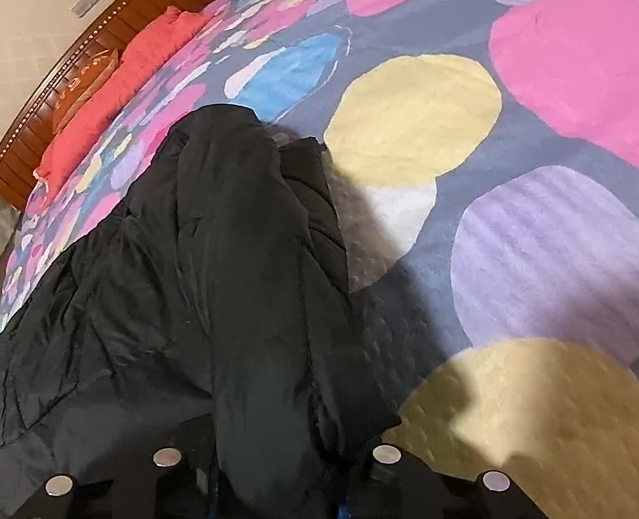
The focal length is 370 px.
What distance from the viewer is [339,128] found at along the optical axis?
203 millimetres

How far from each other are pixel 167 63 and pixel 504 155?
3.702ft

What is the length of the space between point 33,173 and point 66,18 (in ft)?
2.507

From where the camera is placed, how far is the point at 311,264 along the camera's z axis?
11.4 centimetres

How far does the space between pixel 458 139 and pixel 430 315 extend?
0.082m

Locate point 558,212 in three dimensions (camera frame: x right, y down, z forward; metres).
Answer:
(0.084, -0.019, 0.108)

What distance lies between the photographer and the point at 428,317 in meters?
0.120

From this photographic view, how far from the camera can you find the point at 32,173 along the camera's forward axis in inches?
51.81

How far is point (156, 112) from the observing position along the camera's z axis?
0.545 m

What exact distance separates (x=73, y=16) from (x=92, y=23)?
123mm

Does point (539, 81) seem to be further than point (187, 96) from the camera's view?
No

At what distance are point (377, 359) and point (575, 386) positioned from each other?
6.9cm

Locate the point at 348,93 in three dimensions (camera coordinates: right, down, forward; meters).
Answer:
(0.021, -0.106, 0.217)

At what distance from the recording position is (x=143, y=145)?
17.88 inches

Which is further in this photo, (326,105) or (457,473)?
(326,105)

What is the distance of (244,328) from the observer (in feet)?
0.341

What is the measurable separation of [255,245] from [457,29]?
0.650 feet

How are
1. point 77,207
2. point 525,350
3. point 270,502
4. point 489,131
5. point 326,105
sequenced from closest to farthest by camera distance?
1. point 270,502
2. point 525,350
3. point 489,131
4. point 326,105
5. point 77,207

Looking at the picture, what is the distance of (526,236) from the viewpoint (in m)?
0.111

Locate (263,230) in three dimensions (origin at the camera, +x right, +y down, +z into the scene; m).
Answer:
(-0.019, -0.010, 0.124)

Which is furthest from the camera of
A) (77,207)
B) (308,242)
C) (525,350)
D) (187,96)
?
(77,207)

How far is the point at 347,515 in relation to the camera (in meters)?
0.064

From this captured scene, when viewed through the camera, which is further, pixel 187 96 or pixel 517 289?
pixel 187 96
